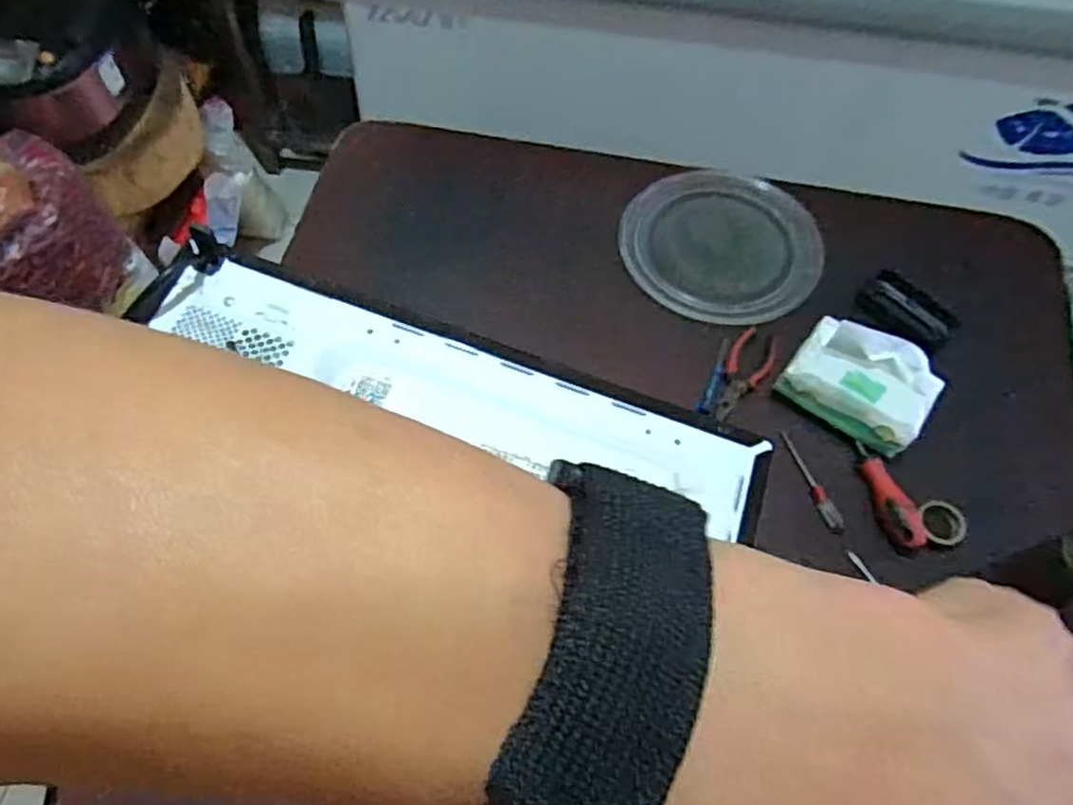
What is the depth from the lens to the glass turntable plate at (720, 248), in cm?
87.1
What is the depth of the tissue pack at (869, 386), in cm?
75.2
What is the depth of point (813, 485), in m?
0.732
